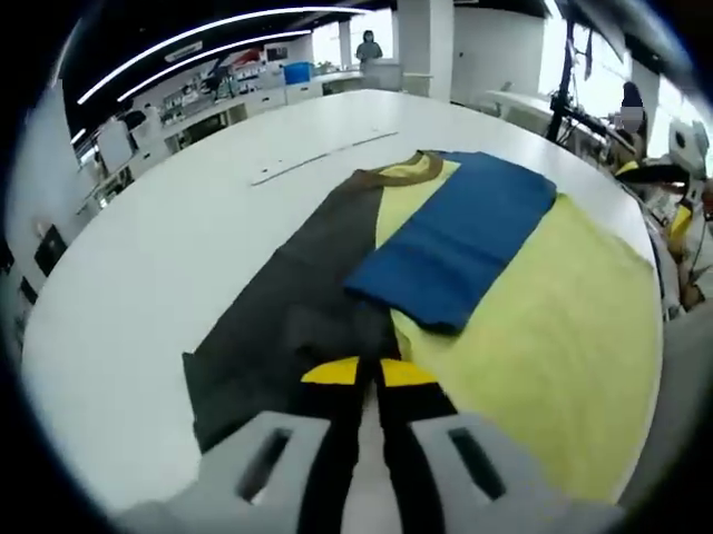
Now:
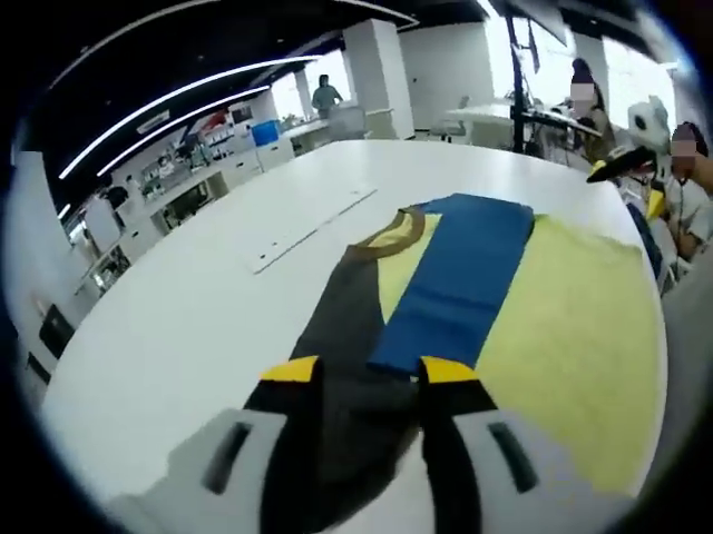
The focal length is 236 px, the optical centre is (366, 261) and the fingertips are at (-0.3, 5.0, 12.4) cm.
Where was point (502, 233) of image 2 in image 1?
[521, 197]
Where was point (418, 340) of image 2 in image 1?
[409, 274]
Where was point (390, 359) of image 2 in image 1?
[371, 287]
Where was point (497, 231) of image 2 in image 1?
[516, 194]
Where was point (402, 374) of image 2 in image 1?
[382, 304]
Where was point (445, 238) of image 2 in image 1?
[459, 185]
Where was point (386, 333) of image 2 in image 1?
[373, 259]
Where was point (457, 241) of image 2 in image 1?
[472, 192]
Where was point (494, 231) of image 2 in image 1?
[512, 193]
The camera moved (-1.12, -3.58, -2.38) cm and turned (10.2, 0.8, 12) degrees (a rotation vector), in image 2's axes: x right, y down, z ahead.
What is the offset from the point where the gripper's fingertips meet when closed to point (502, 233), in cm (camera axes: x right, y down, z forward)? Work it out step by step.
Match in image 1: (521, 197)
Lens distortion: too large to triangulate
Depth by eye: about 28.3 cm
Right of the camera: about 18.7 cm
Down from the camera: about -4.0 cm
From the fingertips = (right, down, depth) - fingertips = (18.7, -4.0, 28.3) - (-0.3, 5.0, 12.4) = (19.0, -9.0, 15.9) cm
If I closed now, would that point be between the fingertips? no
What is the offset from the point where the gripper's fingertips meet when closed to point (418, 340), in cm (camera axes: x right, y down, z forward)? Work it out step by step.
Match in image 1: (409, 274)
Lens distortion: too large to triangulate
Depth by eye: about 19.5 cm
Right of the camera: about 4.5 cm
Down from the camera: about 6.9 cm
From the fingertips = (right, down, depth) - fingertips = (4.5, 6.9, 19.5) - (-0.3, 5.0, 12.4) = (4.8, 1.9, 7.1) cm
If I closed now, would that point be between the fingertips? no
